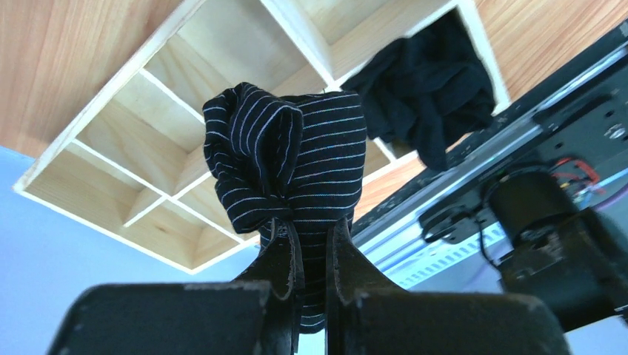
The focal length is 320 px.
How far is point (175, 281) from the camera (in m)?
0.357
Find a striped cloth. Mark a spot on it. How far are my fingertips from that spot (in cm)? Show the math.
Where the fingertips would meet: at (316, 218), depth ≈ 14.9 cm
Striped cloth: at (286, 142), depth ≈ 12.0 cm
Forward = object depth - fingertip depth = 12.0 - 14.9 = -2.9 cm
Right of the fingertips ≈ -1.1 cm
Down from the fingertips ≈ -3.2 cm
Distance = sqrt(forward^2 + right^2 + down^2) = sqrt((-2.9)^2 + (-1.1)^2 + (-3.2)^2) = 4.5 cm
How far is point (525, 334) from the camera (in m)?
0.031
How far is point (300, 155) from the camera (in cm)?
12.1
